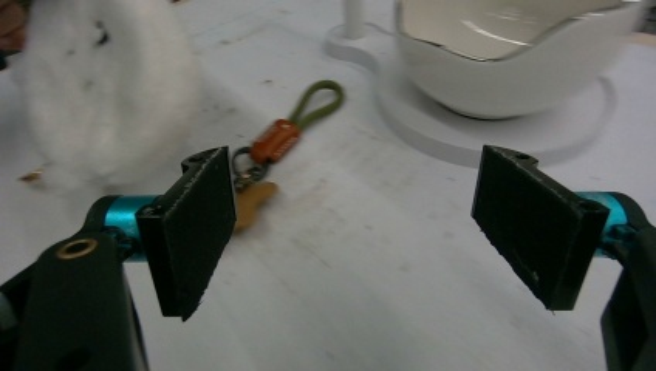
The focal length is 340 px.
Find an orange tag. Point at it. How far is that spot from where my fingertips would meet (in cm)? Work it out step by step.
Where the fingertips would meet: pixel (354, 204), depth ≈ 11.2 cm
Orange tag: pixel (276, 141), depth ≈ 23.9 cm
Forward = object depth - fingertip depth = 23.9 - 11.2 = 12.7 cm
Right of the fingertips ≈ -4.5 cm
Down from the fingertips ≈ -3.7 cm
Total distance = sqrt(forward^2 + right^2 + down^2) = sqrt(12.7^2 + (-4.5)^2 + (-3.7)^2) = 14.0 cm
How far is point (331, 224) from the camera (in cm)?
19.9
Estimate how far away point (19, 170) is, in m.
0.270
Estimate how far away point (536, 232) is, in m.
0.083
